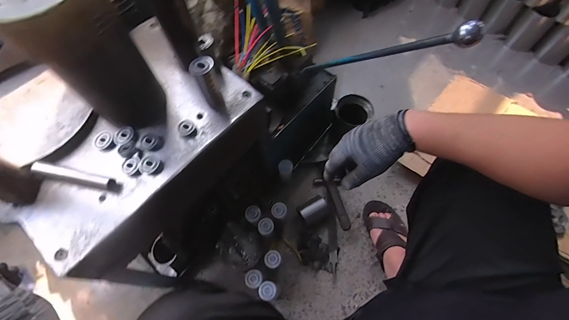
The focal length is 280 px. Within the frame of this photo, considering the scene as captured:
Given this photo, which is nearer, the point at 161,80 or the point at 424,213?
the point at 424,213

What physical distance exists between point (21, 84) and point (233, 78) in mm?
453

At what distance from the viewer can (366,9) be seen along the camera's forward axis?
50.27 inches

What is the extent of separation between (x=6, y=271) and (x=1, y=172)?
0.200 meters

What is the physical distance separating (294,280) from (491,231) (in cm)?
52.2

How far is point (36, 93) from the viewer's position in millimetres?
583

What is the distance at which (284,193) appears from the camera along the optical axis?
0.954 m

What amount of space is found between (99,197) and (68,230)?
6.6 cm

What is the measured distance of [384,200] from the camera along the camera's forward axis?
92.0 centimetres

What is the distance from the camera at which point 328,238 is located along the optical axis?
0.870 m

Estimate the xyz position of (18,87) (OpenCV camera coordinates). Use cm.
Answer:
(-56.0, -15.3, 59.7)

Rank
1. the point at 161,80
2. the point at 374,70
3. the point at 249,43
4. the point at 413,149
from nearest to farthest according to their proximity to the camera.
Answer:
1. the point at 413,149
2. the point at 161,80
3. the point at 249,43
4. the point at 374,70

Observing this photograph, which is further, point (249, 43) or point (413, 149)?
point (249, 43)

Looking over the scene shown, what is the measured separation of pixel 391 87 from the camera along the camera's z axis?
115.2 cm

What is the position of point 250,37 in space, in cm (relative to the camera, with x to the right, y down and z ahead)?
(-8.1, -29.6, 68.7)

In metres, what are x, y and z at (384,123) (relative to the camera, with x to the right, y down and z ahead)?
(0.147, -0.053, 0.417)

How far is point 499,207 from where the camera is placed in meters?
0.479

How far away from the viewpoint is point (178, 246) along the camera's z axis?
80.6cm

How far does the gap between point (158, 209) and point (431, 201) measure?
659 millimetres

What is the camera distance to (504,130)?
34.5 centimetres

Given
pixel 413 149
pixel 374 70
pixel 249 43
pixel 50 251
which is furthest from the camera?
pixel 374 70

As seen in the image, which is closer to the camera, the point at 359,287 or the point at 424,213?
the point at 424,213

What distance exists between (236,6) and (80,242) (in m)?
0.605
